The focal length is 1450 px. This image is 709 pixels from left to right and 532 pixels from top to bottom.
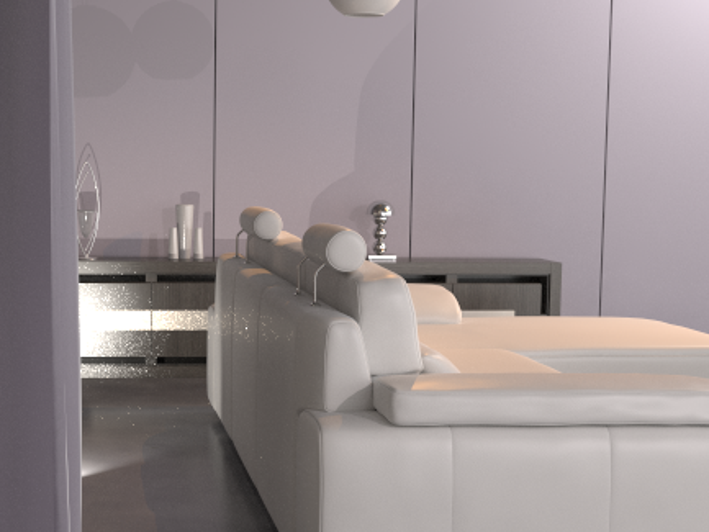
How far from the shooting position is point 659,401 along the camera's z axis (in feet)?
10.5

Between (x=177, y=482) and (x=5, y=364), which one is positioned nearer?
(x=5, y=364)

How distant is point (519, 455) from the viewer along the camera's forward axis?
124 inches

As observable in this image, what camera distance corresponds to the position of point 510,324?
5586 mm

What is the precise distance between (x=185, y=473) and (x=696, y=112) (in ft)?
13.1

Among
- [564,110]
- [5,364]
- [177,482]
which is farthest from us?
[564,110]

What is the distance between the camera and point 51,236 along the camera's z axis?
1553 millimetres

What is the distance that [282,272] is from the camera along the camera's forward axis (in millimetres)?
4553

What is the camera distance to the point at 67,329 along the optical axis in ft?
5.38

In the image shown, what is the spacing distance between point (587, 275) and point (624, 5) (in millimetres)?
1373

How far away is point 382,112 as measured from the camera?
7.35 meters

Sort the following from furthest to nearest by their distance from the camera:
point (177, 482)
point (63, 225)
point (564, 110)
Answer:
point (564, 110)
point (177, 482)
point (63, 225)

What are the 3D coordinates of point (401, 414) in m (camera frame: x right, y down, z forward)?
(0.10, 0.32, 3.11)

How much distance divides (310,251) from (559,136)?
13.3 feet

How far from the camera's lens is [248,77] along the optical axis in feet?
23.7

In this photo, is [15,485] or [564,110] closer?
[15,485]

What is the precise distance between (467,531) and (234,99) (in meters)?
4.38

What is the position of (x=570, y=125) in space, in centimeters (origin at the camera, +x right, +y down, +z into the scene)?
(109, -71, 753)

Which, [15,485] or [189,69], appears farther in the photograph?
[189,69]

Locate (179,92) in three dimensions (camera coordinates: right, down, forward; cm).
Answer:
(-87, -86, 715)

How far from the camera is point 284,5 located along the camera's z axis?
7.22 metres

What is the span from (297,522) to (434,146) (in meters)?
4.25

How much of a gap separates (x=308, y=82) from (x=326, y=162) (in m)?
0.41
